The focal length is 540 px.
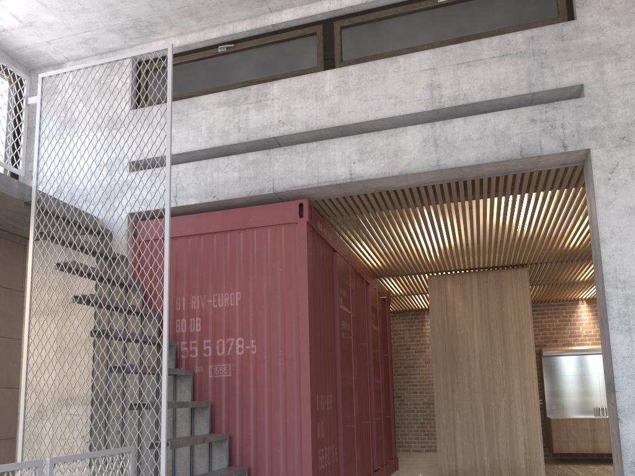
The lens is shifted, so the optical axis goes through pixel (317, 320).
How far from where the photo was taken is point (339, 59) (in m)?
5.19

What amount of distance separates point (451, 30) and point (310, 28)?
1360 millimetres

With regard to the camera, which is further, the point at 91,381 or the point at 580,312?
the point at 580,312

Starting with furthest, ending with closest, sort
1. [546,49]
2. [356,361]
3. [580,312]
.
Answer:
[580,312] > [356,361] > [546,49]

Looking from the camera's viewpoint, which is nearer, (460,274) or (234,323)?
(234,323)

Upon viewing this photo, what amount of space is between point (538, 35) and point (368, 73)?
57.8 inches

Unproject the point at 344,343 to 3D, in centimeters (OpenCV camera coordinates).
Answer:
(31, 27, 615)

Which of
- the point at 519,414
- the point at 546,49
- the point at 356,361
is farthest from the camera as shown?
the point at 519,414

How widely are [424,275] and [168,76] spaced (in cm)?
539

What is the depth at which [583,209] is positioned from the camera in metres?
5.80

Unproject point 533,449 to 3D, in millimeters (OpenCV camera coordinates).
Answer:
(3082, 1843, 7756)

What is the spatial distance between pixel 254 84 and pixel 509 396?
5490 mm

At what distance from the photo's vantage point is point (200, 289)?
535 cm

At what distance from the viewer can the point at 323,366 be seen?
5.41 metres

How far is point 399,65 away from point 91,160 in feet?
10.9

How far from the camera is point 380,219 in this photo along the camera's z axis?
613 cm

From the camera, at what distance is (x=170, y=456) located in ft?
16.7

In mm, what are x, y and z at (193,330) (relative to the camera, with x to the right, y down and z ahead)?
(-1213, 105, 5307)

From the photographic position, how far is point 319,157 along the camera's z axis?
5.03m

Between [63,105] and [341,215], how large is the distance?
3.32 meters

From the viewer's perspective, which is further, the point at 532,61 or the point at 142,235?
the point at 142,235

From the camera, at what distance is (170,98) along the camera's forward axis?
4394mm

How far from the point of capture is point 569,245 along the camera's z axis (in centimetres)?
718
